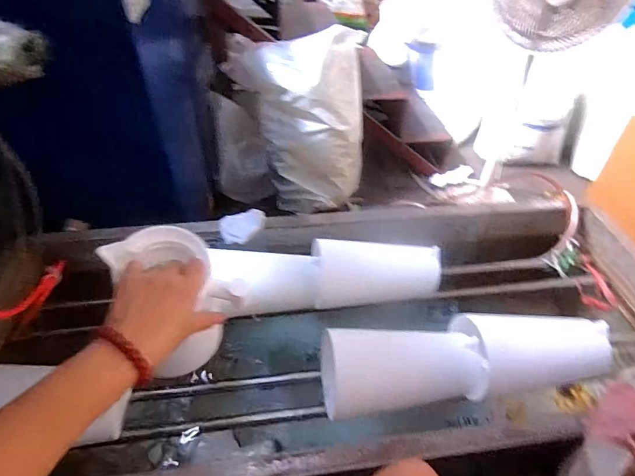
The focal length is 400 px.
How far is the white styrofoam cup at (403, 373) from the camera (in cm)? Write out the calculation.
Endpoints: (321, 380), (483, 356)
True size ≈ 27.3 cm
Size in pixels = √((483 - 321)² + (380 - 356)²) = 164 px
Distance = focal length × true size / size in pixels = 400 × 27.3 / 164 = 66.6 cm
